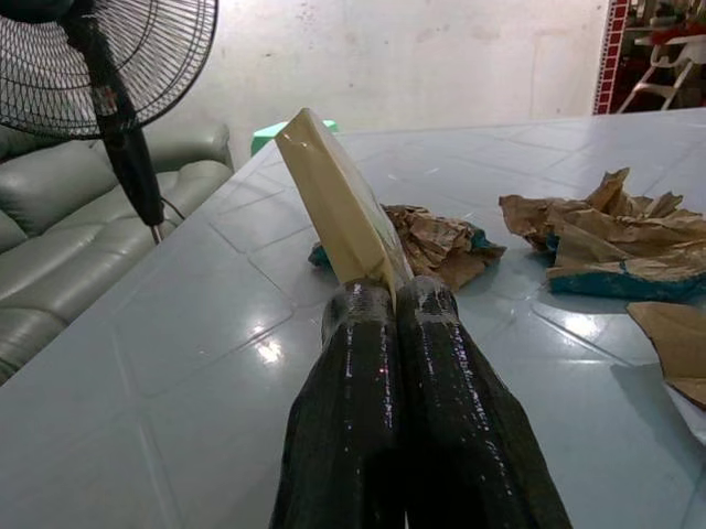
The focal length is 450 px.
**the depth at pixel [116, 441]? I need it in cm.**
22 centimeters

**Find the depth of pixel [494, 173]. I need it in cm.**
53 centimeters

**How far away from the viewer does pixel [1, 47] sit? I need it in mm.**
568 millimeters

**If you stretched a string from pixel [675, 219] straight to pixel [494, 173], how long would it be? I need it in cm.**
23 centimeters

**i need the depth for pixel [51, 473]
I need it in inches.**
8 inches

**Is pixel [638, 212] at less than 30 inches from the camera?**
yep

